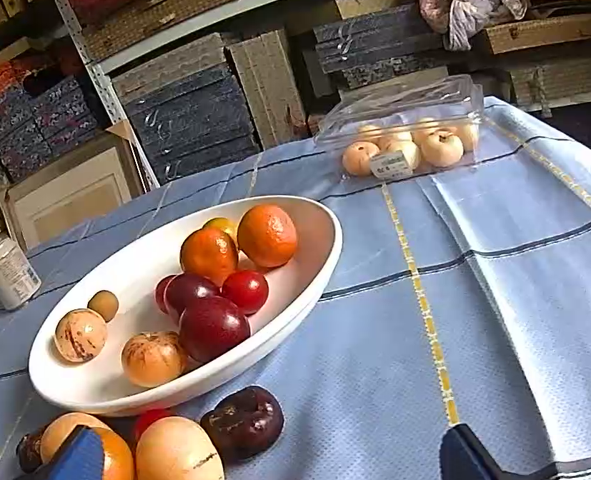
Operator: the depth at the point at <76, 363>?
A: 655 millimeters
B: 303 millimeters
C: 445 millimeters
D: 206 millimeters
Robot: B
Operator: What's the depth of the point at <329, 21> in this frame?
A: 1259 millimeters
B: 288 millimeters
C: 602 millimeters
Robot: A
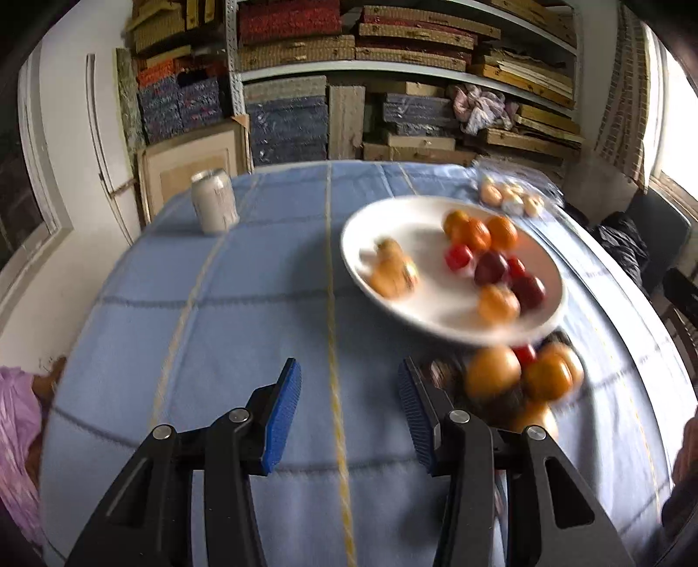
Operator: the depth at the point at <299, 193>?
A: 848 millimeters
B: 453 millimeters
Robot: B
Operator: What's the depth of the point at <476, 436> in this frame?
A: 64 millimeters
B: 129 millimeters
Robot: A
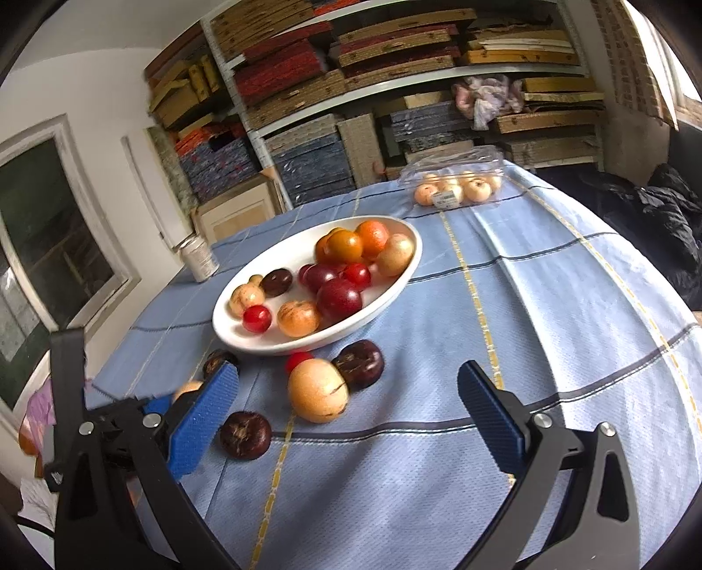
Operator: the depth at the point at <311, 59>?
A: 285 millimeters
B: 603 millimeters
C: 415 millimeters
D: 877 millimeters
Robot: D
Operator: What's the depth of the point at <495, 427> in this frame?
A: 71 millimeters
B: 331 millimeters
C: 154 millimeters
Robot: A
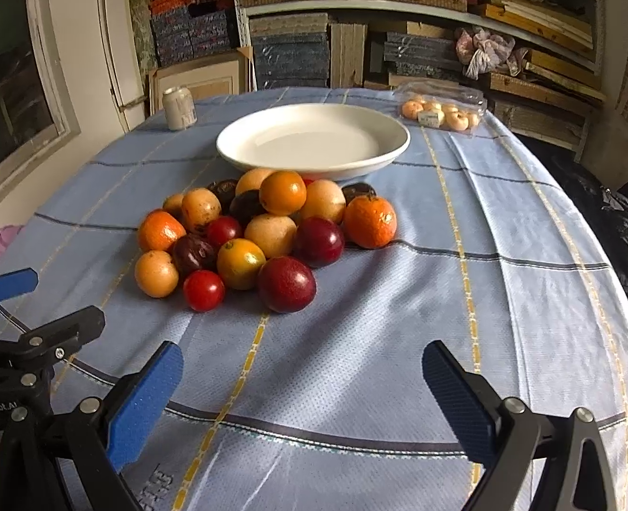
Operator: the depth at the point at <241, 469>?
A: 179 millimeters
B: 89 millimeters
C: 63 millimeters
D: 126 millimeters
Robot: D
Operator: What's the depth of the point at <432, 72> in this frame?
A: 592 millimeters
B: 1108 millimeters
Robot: B
